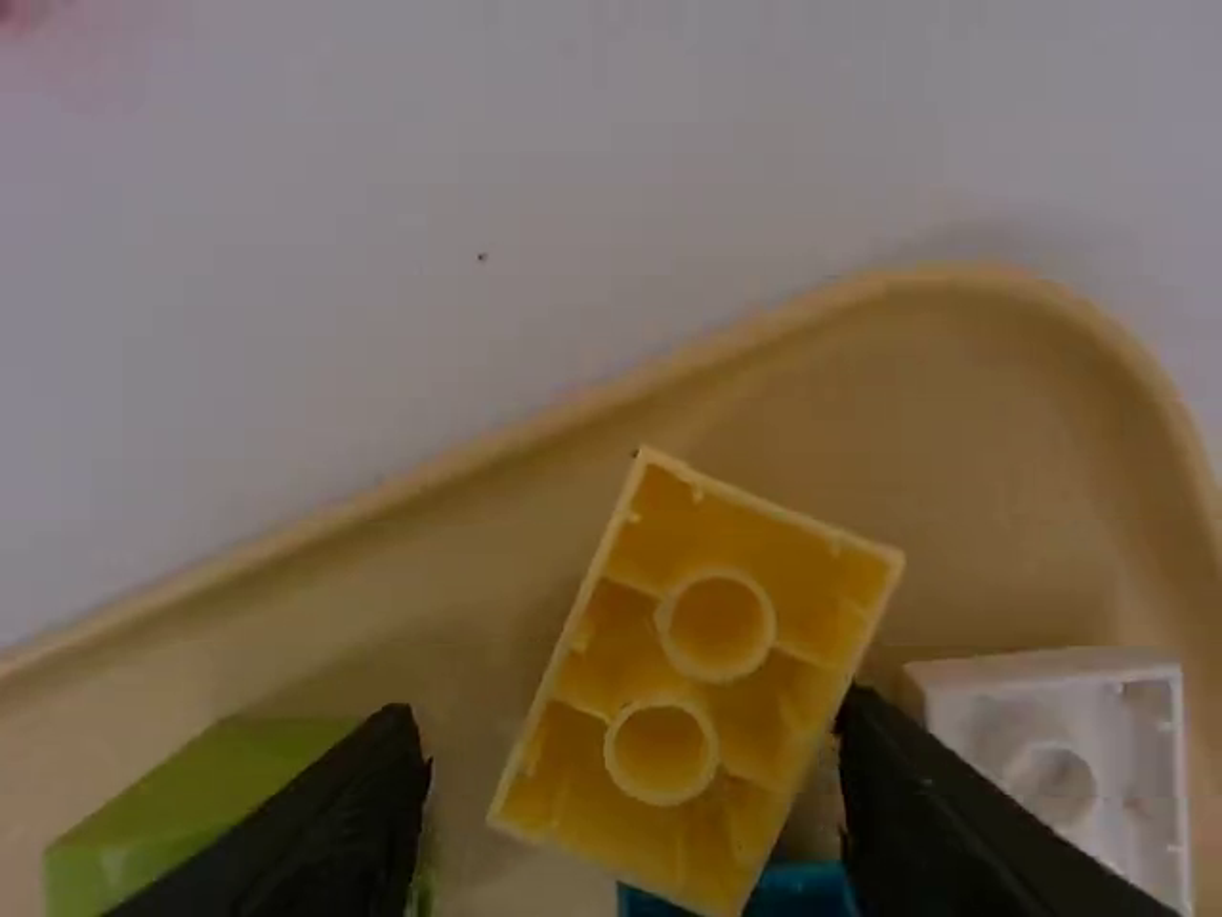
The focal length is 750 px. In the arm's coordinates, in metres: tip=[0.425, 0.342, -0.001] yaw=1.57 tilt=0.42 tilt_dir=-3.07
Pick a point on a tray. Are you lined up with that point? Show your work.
Tray: at (955, 287)
Where the gripper would land: (631, 736)
Error right in the image ≈ 0.044 m
Error up in the image ≈ 0.058 m
Image right, in the arm's axes = (cos(yaw), sin(yaw)) = (cos(1.57), sin(1.57)) = (0.001, 1.000)
Image up, in the arm's axes = (-sin(yaw), cos(yaw)) = (-1.000, 0.001)
Move = error right * image right + error up * image up = 0.044 * (0.001, 1.000) + 0.058 * (-1.000, 0.001) = (-0.058, 0.044) m
Goal = tip + move = (0.425, 0.342) + (-0.058, 0.044) = (0.367, 0.386) m
Distance to move = sqrt((-0.058)^2 + 0.044^2) = 0.073 m
Lined up (within 0.02 m)? 0.073 >= 0.02, so no
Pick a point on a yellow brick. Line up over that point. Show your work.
Yellow brick: at (699, 677)
Where the gripper would land: (631, 736)
Error right in the image ≈ 0.007 m
Error up in the image ≈ 0.013 m
Image right, in the arm's axes = (cos(yaw), sin(yaw)) = (cos(1.57), sin(1.57)) = (0.001, 1.000)
Image up, in the arm's axes = (-sin(yaw), cos(yaw)) = (-1.000, 0.001)
Move = error right * image right + error up * image up = 0.007 * (0.001, 1.000) + 0.013 * (-1.000, 0.001) = (-0.013, 0.007) m
Goal = tip + move = (0.425, 0.342) + (-0.013, 0.007) = (0.412, 0.349) m
Distance to move = sqrt((-0.013)^2 + 0.007^2) = 0.015 m
Lined up before the move (within 0.02 m)? 0.015 < 0.02, so yes
